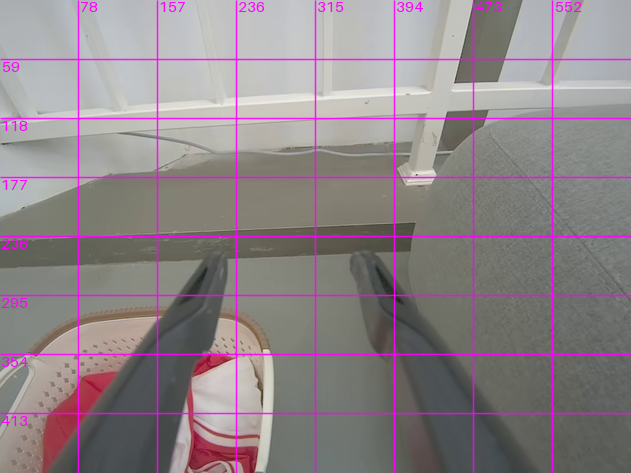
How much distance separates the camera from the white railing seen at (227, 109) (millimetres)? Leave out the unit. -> 578
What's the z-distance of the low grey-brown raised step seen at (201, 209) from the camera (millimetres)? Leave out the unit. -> 650
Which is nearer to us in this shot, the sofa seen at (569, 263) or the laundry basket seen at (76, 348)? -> sofa
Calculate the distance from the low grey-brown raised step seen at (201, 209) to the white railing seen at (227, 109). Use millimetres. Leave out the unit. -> 208
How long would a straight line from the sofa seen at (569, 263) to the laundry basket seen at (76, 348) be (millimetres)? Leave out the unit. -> 492
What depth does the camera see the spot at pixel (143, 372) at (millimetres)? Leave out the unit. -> 62
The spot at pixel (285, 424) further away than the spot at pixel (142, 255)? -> no
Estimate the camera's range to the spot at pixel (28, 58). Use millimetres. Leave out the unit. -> 550
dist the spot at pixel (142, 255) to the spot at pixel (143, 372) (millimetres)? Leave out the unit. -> 644
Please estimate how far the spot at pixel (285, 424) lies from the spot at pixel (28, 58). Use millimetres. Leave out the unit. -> 803
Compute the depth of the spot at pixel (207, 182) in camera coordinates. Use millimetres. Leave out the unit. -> 734
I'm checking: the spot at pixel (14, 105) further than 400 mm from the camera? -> yes
